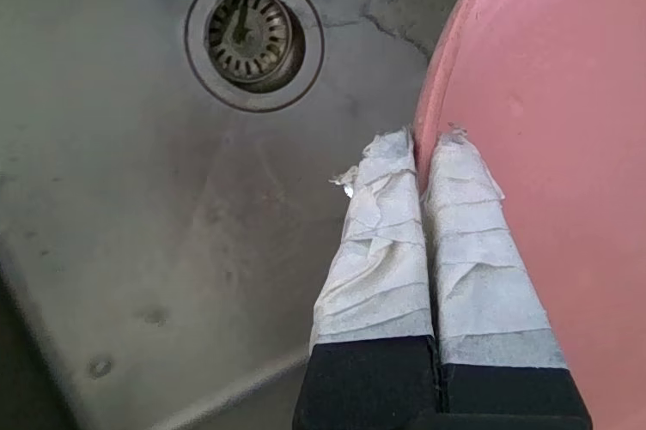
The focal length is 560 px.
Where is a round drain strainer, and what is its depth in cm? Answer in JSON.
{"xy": [249, 34], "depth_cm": 47.3}
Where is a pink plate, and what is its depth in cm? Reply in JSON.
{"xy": [623, 77], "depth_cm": 18.7}
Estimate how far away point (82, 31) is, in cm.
42.2
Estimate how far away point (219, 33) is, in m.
0.463
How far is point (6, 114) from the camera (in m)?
0.402
